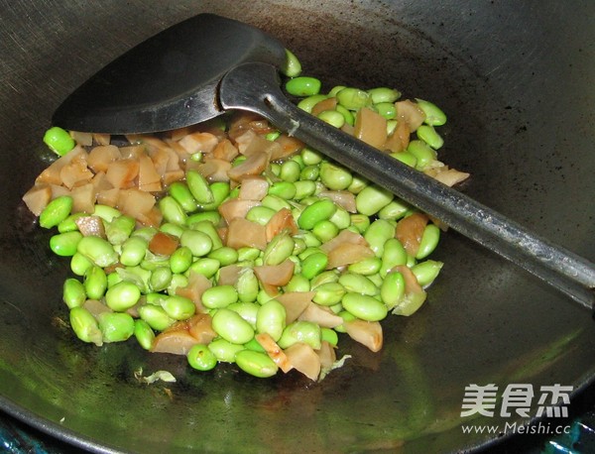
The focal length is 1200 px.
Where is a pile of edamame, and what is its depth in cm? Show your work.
Position in the image: (244, 302)
Edge pixels: (65, 299), (414, 210)
Span in the image = √((414 - 65)² + (299 - 210)²) = 360 px
Actual span ≈ 14.3 cm
Distance = focal length · actual span / span in the image = 1200 · 14.3 / 360 = 47.7 cm
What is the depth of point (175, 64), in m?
0.507
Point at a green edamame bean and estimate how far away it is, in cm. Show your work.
Position in the image: (364, 306)
Edge pixels: (342, 299), (386, 314)
Span in the image = √((386 - 342)² + (314 - 299)²) = 46 px
Actual span ≈ 1.8 cm
Distance = focal length · actual span / span in the image = 1200 · 1.8 / 46 = 47.0 cm
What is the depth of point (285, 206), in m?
0.493
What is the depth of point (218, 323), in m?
0.453
